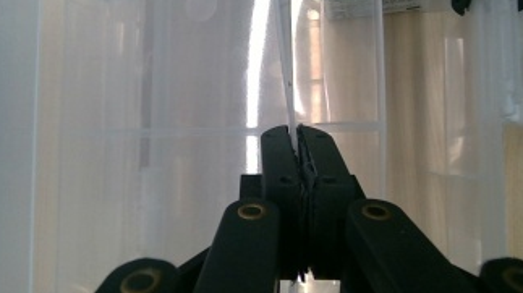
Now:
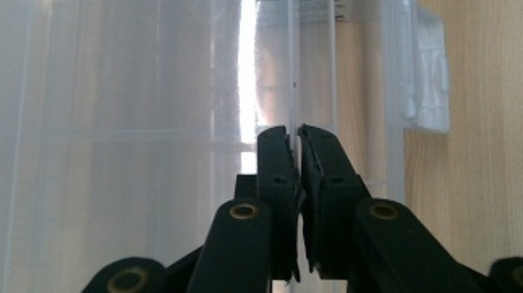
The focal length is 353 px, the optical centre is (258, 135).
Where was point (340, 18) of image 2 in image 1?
[417, 8]
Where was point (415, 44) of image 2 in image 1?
[514, 41]
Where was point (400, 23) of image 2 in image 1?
[499, 20]
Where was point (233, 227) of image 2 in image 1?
on the gripper
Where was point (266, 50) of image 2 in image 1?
[341, 43]
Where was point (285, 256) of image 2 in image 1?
on the gripper
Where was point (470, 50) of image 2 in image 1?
out of view
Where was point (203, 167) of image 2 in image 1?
hidden
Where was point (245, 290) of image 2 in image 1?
on the gripper
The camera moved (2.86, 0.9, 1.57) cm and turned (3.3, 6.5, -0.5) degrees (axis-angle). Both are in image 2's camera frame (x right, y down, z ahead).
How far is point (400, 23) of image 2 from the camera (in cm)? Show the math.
Same point in image 1: (499, 20)
Lens distortion: small
Corrected for the turn = (499, 20) rotated by (-3.3, -6.5, 0.5) degrees = (442, 51)
Disparity in x = 442 - 400 = 42 px
Pixels from centre = 442 - 258 = 184 px
Depth = (focal length * move right - pixels from centre * move ahead) / disparity = (353 * 2.86 - 184 * 1.57) / 42 = (1009.58 - 288.88) / 42 = 720.7 / 42 = 17.2 cm
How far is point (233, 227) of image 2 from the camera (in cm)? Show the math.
Same point in image 1: it moves with the camera, so can't triangulate
Depth by eye: about 6.9 cm
